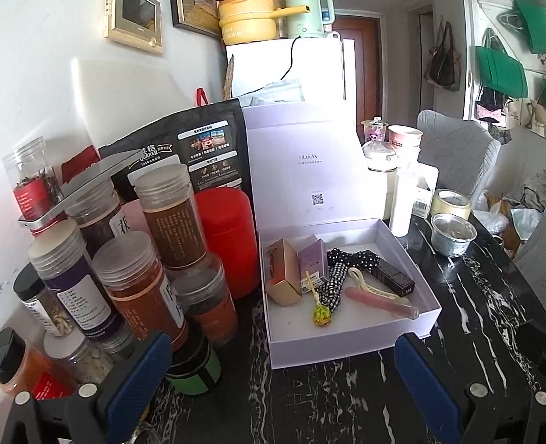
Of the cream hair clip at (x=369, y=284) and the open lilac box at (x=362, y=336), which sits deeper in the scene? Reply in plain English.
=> My answer is the cream hair clip.
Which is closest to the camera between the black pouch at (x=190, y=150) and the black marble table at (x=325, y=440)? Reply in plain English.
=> Pretty sure it's the black marble table.
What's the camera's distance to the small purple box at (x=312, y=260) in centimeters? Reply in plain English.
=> Its depth is about 41.3 centimeters.
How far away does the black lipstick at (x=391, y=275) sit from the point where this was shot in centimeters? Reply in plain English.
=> 36.4 centimeters or so.
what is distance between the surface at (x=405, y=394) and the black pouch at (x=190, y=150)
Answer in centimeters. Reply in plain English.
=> approx 45.0 centimeters
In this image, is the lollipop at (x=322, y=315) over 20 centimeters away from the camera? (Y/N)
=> Y
